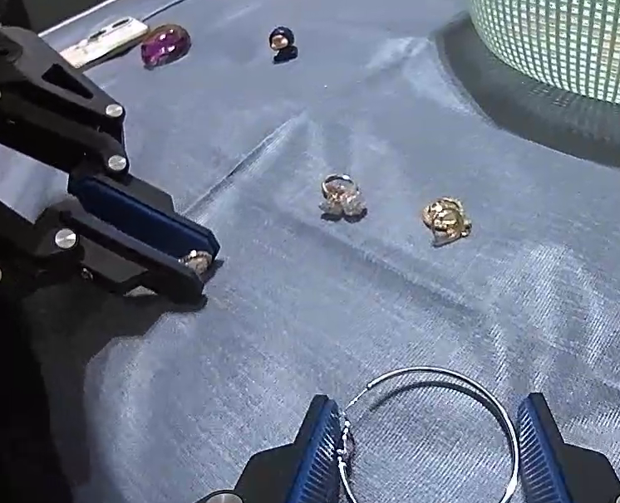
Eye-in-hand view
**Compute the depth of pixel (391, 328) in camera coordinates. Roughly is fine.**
About 14 cm.

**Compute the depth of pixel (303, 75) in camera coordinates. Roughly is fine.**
About 27 cm.

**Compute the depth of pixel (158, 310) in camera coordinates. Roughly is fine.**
About 17 cm.

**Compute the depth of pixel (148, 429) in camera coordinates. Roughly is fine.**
About 14 cm.

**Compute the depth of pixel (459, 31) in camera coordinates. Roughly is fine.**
About 27 cm.

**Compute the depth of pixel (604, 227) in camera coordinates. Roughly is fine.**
About 15 cm.

